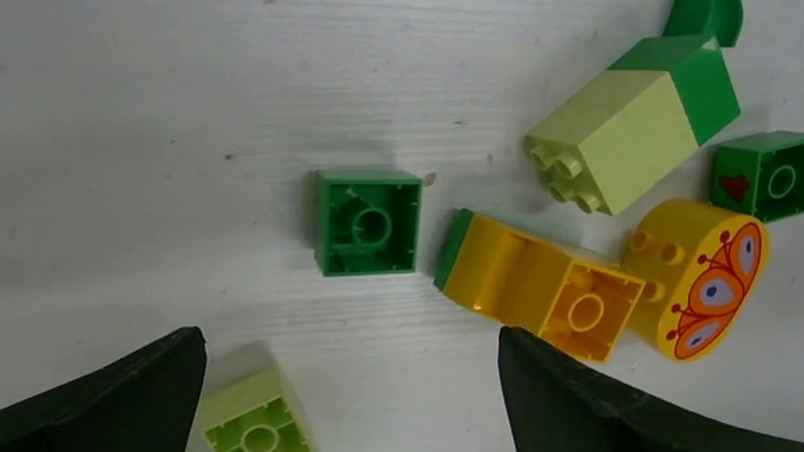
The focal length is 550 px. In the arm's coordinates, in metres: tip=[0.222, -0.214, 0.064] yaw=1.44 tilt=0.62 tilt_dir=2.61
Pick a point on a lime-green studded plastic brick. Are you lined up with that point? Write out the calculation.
Lime-green studded plastic brick: pixel (251, 424)
Where the gripper would land if it went straight down: (313, 278)
Gap right in the picture ≈ -0.027 m
Gap up in the picture ≈ -0.045 m
Picture right, in the arm's axes = (cos(yaw), sin(yaw)) = (cos(1.44), sin(1.44)) = (0.130, 0.991)
Picture up, in the arm's axes = (-sin(yaw), cos(yaw)) = (-0.991, 0.130)
Move = gap right × picture right + gap up × picture up = -0.027 × (0.130, 0.991) + (-0.045) × (-0.991, 0.130) = (0.041, -0.033) m
Goal = tip + move = (0.222, -0.214) + (0.041, -0.033) = (0.263, -0.247) m
Length of the move = √(0.041² + (-0.033)²) = 0.053 m
Lined up (within 0.02 m)? 0.053 ≥ 0.02, so no
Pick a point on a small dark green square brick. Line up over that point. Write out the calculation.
Small dark green square brick: pixel (369, 208)
Where the gripper would land if it went straight down: (313, 278)
Gap right in the picture ≈ 0.015 m
Gap up in the picture ≈ 0.030 m
Picture right, in the arm's axes = (cos(yaw), sin(yaw)) = (cos(1.44), sin(1.44)) = (0.130, 0.991)
Picture up, in the arm's axes = (-sin(yaw), cos(yaw)) = (-0.991, 0.130)
Move = gap right × picture right + gap up × picture up = 0.015 × (0.130, 0.991) + 0.030 × (-0.991, 0.130) = (-0.028, 0.019) m
Goal = tip + move = (0.222, -0.214) + (-0.028, 0.019) = (0.194, -0.195) m
Length of the move = √((-0.028)² + 0.019²) = 0.034 m
Lined up to begin with (within 0.02 m)? 0.034 ≥ 0.02, so no
